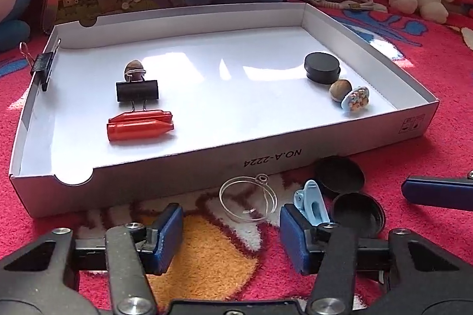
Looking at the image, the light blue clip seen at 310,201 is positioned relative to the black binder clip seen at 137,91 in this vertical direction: down.
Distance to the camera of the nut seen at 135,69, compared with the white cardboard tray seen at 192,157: farther.
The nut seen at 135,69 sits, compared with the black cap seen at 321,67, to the left in the photo.
